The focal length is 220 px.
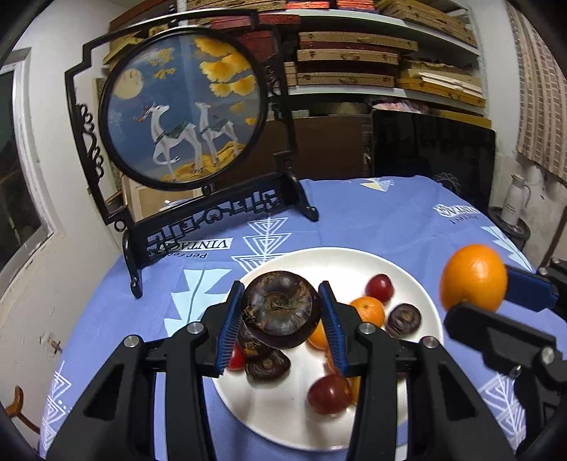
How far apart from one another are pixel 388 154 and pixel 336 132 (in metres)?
0.294

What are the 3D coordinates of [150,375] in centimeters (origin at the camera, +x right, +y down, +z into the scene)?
(-5.1, 5.6, 6.1)

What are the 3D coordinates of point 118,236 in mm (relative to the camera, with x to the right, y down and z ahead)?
(-1070, 21, 1156)

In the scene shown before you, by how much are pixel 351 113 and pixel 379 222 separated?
34.76 inches

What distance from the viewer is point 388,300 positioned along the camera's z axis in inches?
9.00

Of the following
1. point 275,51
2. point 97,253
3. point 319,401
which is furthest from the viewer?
point 97,253

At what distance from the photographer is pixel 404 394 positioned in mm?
138

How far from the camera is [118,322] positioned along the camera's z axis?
25.6 cm

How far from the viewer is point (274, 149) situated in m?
1.076

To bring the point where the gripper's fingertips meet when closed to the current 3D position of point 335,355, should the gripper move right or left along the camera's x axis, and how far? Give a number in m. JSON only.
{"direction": "right", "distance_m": 0.022}

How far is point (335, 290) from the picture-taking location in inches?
10.86

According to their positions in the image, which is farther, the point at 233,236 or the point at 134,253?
the point at 233,236

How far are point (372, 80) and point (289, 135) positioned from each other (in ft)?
2.849

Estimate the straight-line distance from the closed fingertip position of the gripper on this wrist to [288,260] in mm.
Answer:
171

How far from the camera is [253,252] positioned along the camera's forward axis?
37.6 cm

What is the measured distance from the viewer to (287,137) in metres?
0.417

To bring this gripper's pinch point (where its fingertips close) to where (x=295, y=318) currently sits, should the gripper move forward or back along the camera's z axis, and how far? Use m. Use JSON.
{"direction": "back", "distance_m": 0.033}

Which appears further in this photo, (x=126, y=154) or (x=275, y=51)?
(x=275, y=51)

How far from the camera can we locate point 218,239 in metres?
0.422

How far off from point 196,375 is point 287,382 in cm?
16.8

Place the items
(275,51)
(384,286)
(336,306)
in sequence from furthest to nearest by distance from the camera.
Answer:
(275,51), (384,286), (336,306)

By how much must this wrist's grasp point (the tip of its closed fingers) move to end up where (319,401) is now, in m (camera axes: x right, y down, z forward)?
(0.032, 0.103, 0.006)

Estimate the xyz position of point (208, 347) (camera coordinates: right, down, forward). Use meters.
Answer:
(-0.027, 0.043, 0.070)

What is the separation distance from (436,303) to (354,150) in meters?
0.986

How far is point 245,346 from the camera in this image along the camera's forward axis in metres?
0.181

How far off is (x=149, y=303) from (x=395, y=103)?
1358 mm
